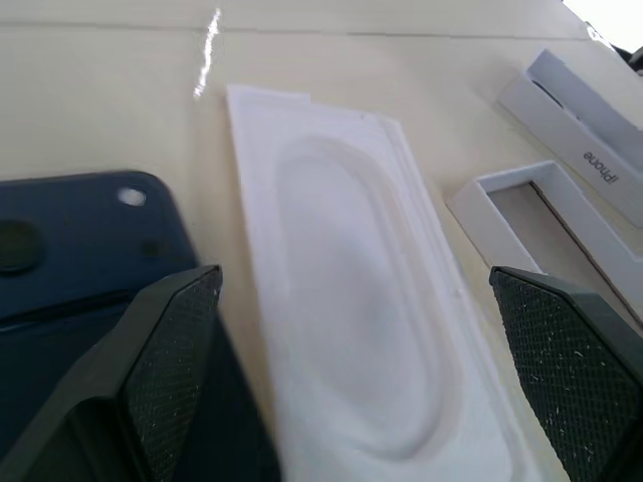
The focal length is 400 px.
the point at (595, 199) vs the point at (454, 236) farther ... the point at (595, 199)
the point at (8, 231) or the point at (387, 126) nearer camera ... the point at (8, 231)
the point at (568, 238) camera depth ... 24.2 centimetres
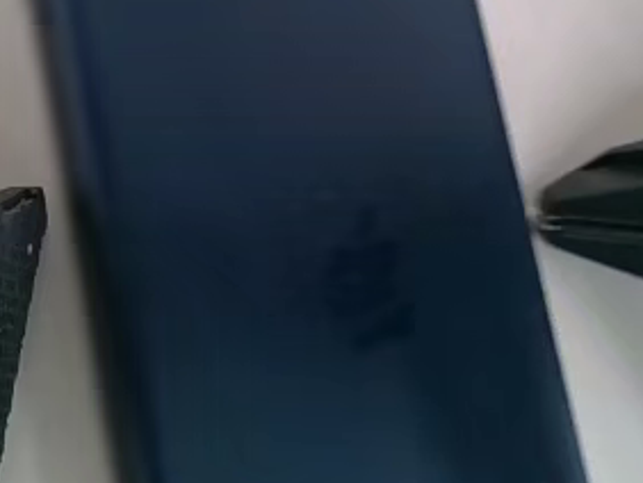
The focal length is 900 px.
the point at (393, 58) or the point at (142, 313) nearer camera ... the point at (142, 313)
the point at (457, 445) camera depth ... 12.6 centimetres
